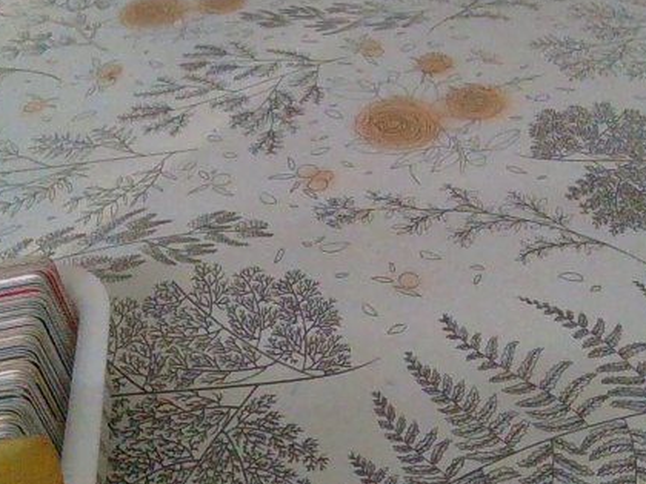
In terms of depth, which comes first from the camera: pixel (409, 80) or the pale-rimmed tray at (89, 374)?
The pale-rimmed tray at (89, 374)
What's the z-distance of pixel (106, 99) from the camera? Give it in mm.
Around 303 mm
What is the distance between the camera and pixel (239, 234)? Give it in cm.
Around 23.7 cm
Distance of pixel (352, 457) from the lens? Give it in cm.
Around 17.4 cm
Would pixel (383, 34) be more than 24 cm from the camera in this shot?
Yes
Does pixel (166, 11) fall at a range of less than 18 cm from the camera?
No
